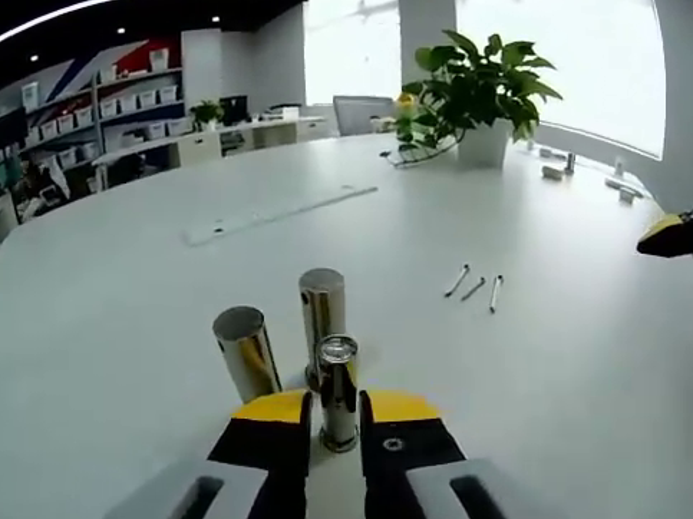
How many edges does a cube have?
12

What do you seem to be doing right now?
gripping a shiny metal cylinder

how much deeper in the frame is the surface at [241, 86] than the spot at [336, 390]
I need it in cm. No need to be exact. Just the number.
456

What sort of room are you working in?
It looks like an office with shelves, desks and bright windows.

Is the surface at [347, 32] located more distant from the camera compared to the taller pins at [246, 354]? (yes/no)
yes

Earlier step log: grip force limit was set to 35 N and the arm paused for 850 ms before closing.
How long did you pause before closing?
850 ms

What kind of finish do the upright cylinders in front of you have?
shiny, mirror-like metal

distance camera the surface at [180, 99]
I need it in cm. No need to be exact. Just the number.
398

